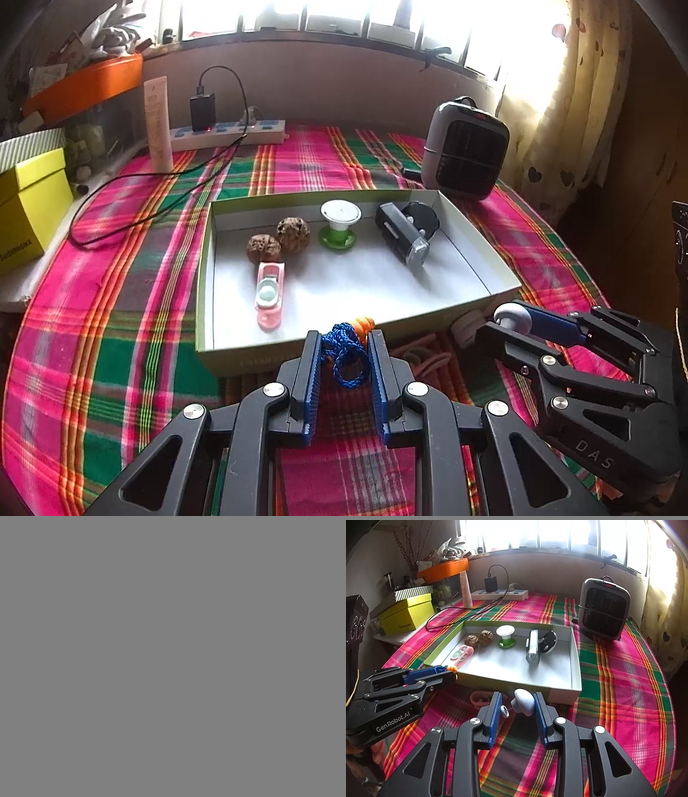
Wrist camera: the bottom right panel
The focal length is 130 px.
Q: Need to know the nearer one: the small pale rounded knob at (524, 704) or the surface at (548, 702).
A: the small pale rounded knob at (524, 704)
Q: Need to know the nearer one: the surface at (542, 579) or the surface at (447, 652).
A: the surface at (447, 652)
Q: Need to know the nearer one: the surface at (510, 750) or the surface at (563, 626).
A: the surface at (510, 750)
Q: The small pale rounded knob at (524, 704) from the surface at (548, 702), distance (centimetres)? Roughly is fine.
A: 8 cm
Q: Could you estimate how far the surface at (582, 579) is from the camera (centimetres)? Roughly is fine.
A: 44 cm
